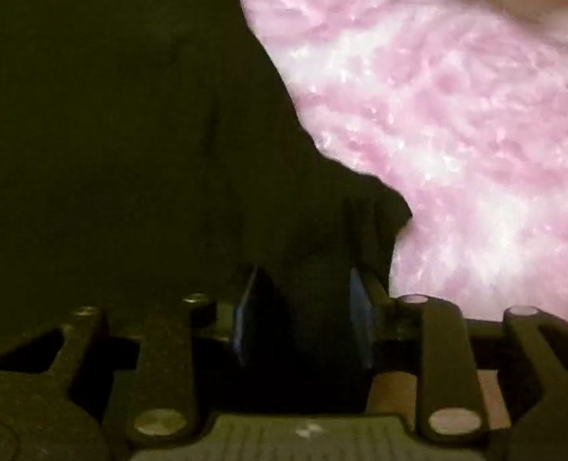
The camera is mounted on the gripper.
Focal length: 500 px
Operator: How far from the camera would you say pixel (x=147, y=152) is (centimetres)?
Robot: The depth is 19.9 cm.
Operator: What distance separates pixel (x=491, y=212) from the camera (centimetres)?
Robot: Depth: 17.7 cm.
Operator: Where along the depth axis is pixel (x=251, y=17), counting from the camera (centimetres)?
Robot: Roughly 23.4 cm.
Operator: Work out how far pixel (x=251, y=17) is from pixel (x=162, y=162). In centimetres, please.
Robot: The distance is about 9.2 cm.
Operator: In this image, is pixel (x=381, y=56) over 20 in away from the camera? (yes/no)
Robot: No.
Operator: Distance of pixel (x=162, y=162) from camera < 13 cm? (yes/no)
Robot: No.
